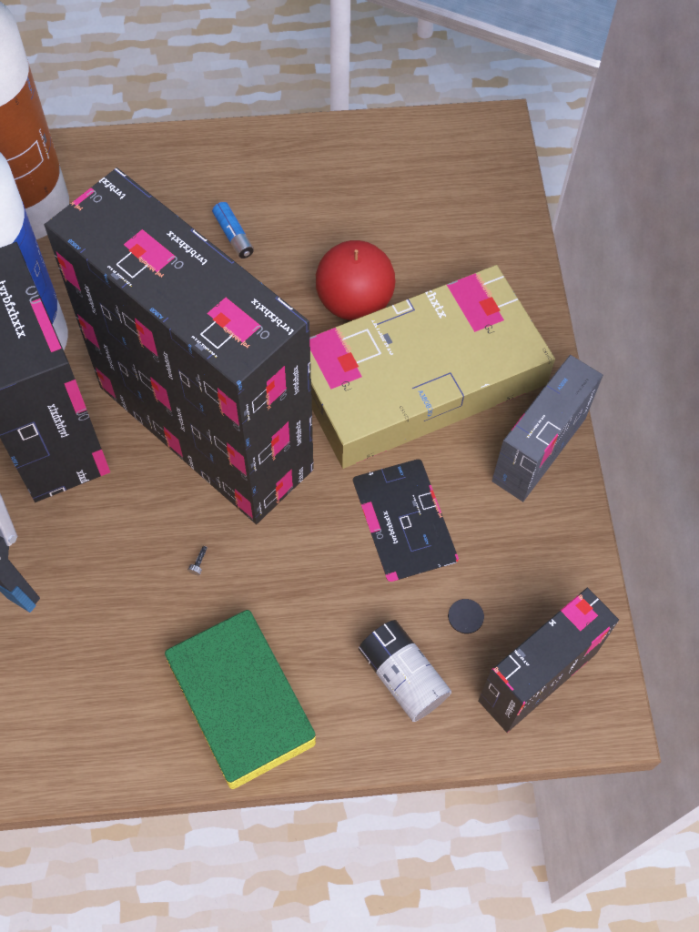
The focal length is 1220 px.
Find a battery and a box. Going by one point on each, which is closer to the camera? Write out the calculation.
Battery: at (233, 230), depth ≈ 97.4 cm
Box: at (189, 342), depth ≈ 70.6 cm
Comparison: 70.6 < 97.4
Closer to the camera: box
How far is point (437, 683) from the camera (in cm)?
79.9
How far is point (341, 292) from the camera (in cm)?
91.2
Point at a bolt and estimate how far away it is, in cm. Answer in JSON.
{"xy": [196, 566], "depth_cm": 85.4}
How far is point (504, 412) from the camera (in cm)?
92.2
